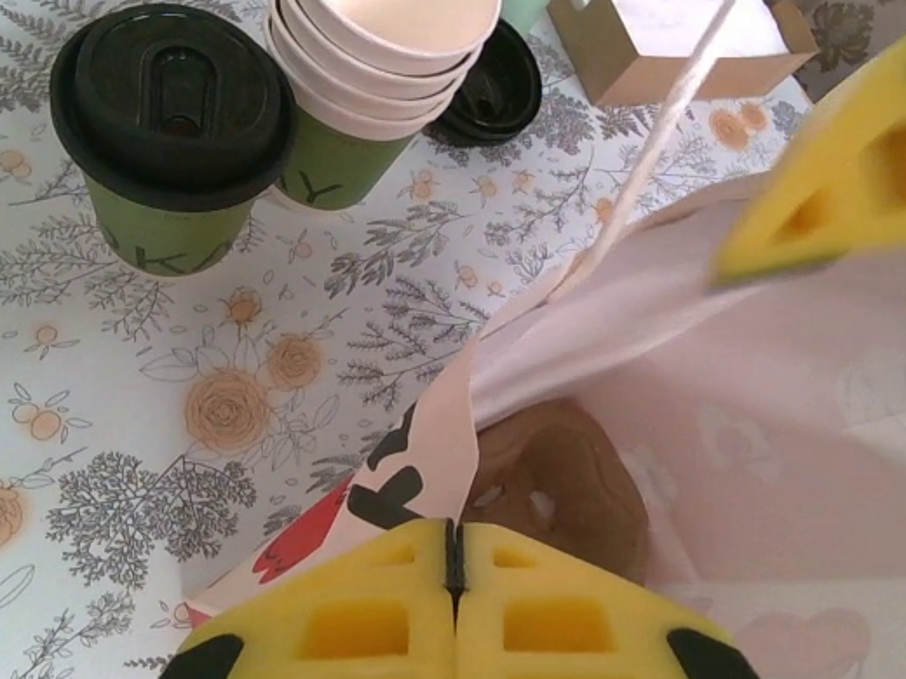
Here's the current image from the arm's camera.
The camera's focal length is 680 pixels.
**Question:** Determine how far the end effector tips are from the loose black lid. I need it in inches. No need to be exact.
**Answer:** About 16 inches.

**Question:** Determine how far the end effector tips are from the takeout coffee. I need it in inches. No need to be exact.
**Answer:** About 8 inches.

